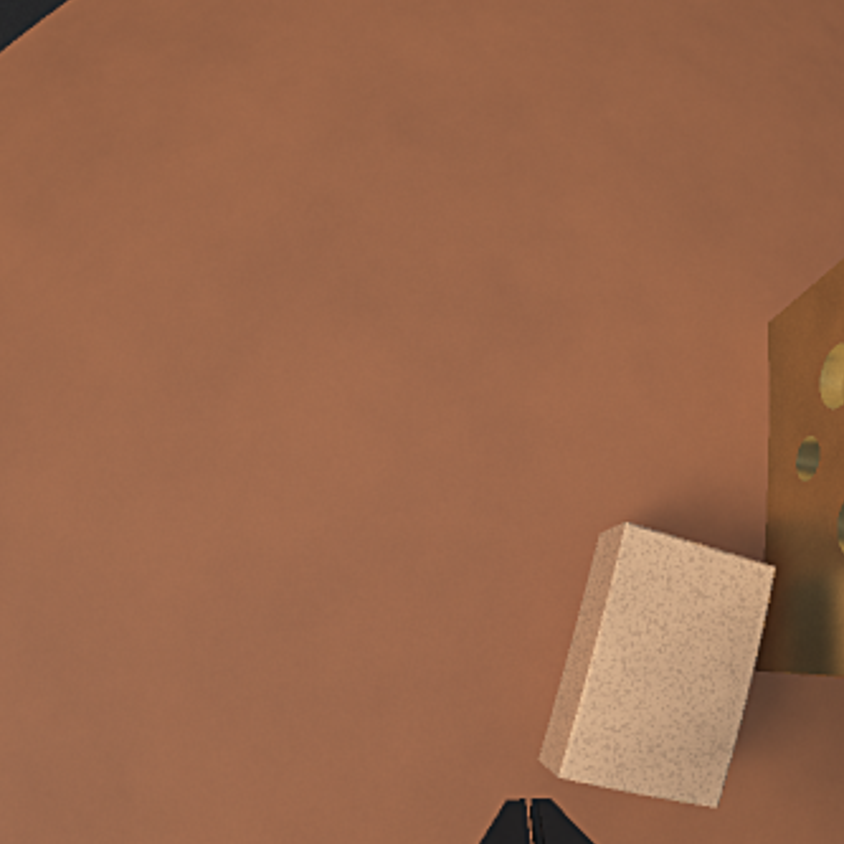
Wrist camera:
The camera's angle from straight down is 16°.
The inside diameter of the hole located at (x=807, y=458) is 12 mm.
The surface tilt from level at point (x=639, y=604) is 0°.
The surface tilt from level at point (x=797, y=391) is 90°.
